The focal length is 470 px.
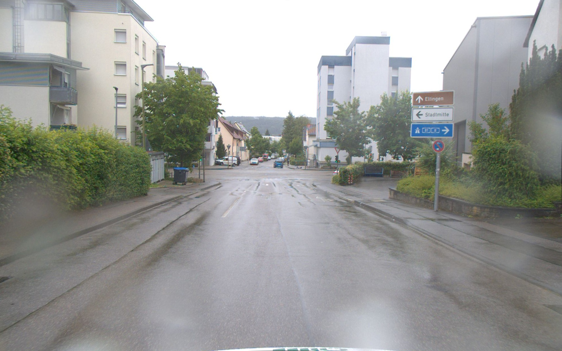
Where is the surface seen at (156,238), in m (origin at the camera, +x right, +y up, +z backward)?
(-2.78, -1.36, -10.19)

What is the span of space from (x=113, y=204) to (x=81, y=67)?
28.5 metres

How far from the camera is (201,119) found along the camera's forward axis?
4187 cm

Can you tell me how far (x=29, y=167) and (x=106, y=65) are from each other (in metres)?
32.8

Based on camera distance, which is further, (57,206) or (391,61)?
(391,61)

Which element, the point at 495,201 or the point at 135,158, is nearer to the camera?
the point at 495,201

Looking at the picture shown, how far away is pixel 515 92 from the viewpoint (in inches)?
647

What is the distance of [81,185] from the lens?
14.4 metres

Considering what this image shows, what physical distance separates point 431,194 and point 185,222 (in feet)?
34.8

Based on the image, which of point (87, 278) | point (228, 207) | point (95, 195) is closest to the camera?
point (87, 278)

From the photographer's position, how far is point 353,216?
17381 millimetres

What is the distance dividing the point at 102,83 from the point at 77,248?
36.3 meters

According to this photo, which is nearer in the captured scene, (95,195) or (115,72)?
(95,195)

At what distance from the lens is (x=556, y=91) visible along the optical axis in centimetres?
1541

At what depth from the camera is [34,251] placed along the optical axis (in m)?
8.27

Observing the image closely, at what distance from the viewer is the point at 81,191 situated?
14645mm

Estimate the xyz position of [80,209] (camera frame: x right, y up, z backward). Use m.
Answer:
(-6.58, -1.13, -15.19)

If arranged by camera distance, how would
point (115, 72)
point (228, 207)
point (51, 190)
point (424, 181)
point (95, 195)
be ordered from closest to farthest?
point (51, 190) → point (95, 195) → point (228, 207) → point (424, 181) → point (115, 72)

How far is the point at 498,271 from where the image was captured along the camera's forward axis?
766 cm

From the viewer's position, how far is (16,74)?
34356 mm

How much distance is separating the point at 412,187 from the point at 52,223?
14549 mm

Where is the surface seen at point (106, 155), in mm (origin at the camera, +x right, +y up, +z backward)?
(-6203, 574, -16323)

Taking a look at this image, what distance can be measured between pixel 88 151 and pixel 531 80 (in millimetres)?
14972
